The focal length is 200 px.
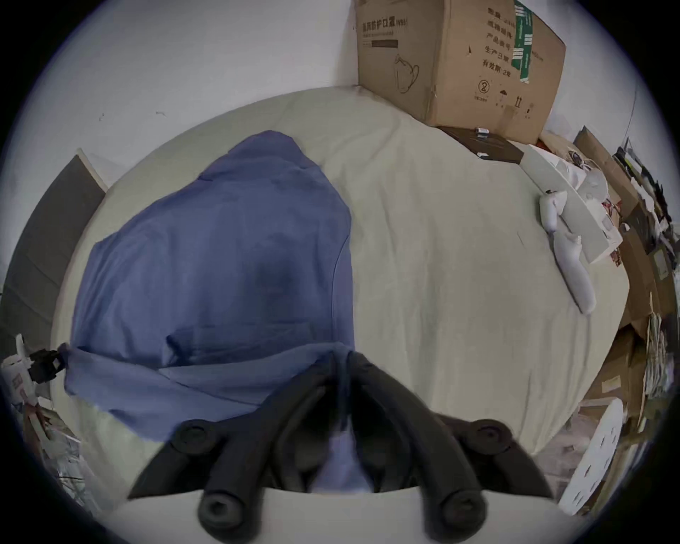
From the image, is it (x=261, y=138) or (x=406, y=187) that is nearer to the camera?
(x=406, y=187)

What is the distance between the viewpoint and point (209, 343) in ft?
0.509

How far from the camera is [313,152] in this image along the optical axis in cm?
30.0

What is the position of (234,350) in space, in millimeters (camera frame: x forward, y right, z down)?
(154, -93, 69)

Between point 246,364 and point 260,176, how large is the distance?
0.805ft

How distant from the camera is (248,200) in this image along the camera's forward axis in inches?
9.32

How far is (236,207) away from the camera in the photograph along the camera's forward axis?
0.232 metres

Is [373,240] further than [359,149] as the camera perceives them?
No

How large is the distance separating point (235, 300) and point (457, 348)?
0.208m

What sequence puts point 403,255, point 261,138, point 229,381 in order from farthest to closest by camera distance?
point 261,138 → point 403,255 → point 229,381

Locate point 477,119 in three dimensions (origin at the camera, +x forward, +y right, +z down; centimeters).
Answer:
(35.1, 37.0, -41.0)

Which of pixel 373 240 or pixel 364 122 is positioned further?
pixel 364 122

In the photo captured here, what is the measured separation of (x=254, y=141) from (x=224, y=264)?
9.62 inches

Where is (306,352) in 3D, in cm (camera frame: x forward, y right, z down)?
(14.8, -2.6, 6.2)

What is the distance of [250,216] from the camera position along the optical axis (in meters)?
0.223

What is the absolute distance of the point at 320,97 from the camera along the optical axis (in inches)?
20.50

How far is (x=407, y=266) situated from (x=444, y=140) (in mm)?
347

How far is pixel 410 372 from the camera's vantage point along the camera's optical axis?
0.142 m

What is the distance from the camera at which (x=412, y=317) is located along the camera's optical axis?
164 mm

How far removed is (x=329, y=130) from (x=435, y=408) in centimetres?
47.0

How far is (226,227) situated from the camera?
0.718 ft

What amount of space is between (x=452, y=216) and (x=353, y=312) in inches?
6.78

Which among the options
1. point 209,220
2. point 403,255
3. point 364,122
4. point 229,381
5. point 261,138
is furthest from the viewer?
point 364,122
